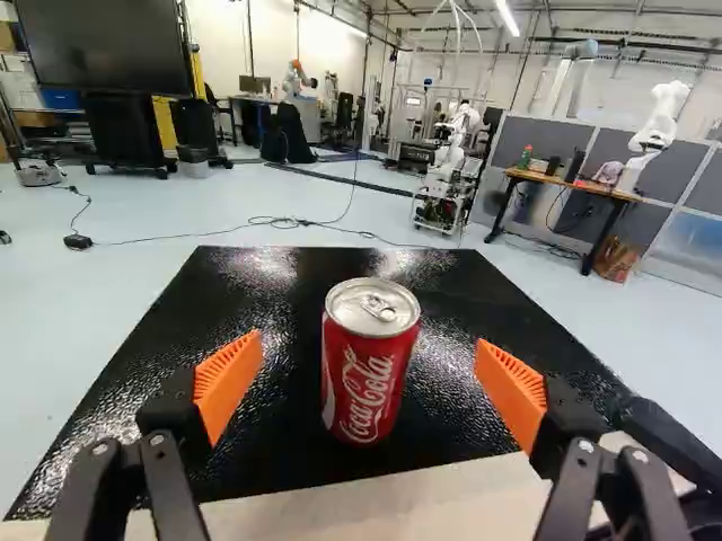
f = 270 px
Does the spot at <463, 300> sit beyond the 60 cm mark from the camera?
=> No.
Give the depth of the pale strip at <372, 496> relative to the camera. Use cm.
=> Looks like 17.8 cm.
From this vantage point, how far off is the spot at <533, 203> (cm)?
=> Maybe 298.2 cm.
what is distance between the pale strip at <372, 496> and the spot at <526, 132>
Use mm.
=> roughly 3430 mm
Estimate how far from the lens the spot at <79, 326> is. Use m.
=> The spot at <79, 326> sits about 1.219 m away.
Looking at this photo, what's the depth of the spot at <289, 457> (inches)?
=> 7.6 in or so.
